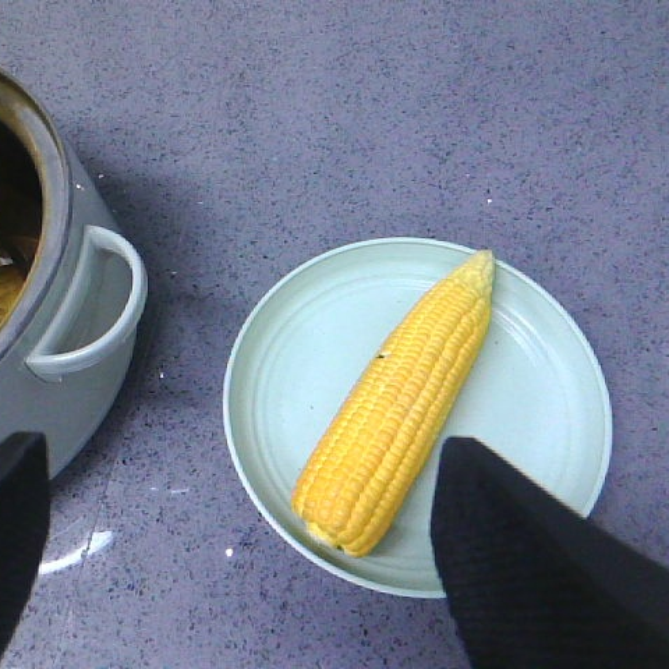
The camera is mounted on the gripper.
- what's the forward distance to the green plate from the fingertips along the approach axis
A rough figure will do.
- About 23 centimeters along the axis.
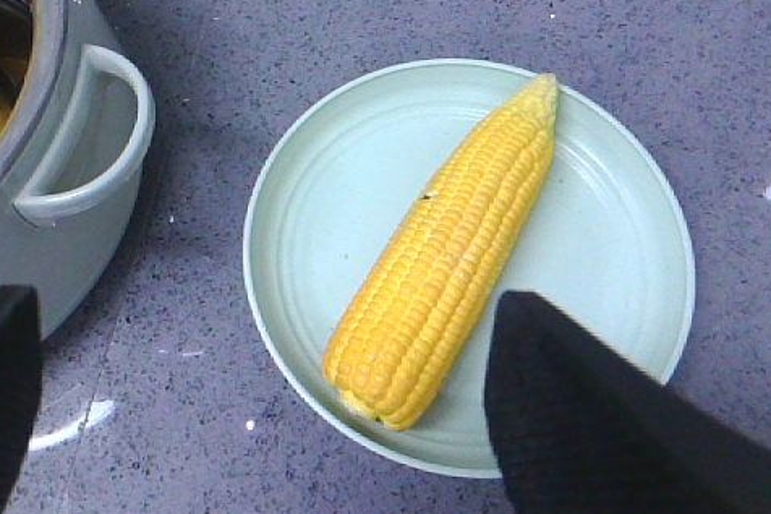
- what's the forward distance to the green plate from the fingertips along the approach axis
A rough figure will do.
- About 22 centimeters along the axis.
